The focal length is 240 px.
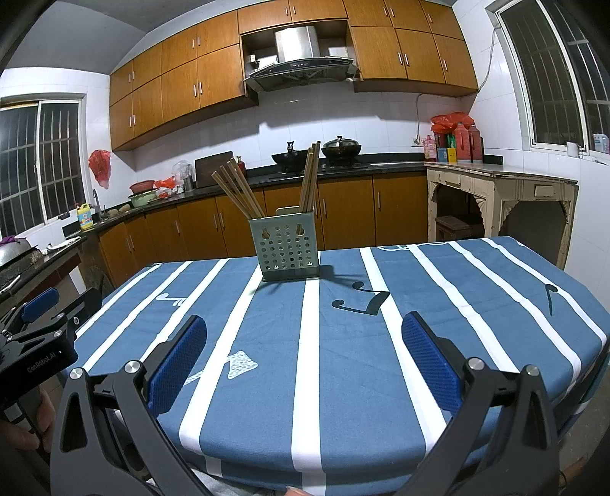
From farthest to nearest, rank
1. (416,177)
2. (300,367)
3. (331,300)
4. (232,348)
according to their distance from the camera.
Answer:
1. (416,177)
2. (331,300)
3. (232,348)
4. (300,367)

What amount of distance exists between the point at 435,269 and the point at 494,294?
15.2 centimetres

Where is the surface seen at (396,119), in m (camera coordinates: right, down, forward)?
(0.833, -1.163, 1.794)

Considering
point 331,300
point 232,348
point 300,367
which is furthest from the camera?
point 331,300

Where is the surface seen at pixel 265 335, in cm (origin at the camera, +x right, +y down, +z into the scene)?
(-6.0, 13.4, 34.0)

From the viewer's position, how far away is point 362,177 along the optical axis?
1496 mm

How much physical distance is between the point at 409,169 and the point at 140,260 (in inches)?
86.73

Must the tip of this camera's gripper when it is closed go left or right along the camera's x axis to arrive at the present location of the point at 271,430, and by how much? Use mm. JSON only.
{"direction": "left", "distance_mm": 36}

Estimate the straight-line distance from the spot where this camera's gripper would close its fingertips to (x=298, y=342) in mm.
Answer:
214

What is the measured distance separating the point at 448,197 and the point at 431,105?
1045 millimetres

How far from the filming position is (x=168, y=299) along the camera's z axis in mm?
462

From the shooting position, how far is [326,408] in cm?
21.1

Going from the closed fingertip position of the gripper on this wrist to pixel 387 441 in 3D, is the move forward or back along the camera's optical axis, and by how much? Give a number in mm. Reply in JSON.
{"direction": "forward", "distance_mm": 30}

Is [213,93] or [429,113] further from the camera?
[429,113]

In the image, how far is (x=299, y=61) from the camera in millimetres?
1311

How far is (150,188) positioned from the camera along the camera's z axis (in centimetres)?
199.4

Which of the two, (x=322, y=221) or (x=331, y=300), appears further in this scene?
(x=322, y=221)

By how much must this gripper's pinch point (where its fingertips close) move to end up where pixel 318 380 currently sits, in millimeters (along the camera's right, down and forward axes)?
(16, 122, 119)

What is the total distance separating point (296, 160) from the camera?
1.666 metres

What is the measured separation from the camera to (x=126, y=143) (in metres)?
1.701

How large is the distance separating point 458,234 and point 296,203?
1.063 meters

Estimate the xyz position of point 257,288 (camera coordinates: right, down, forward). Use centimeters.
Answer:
(-9.8, 8.6, 48.1)

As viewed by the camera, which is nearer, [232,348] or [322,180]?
[232,348]

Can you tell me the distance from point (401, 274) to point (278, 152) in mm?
1847

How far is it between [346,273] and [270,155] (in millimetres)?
1809

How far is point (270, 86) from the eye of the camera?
168.3 centimetres

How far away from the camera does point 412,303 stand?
0.363 metres
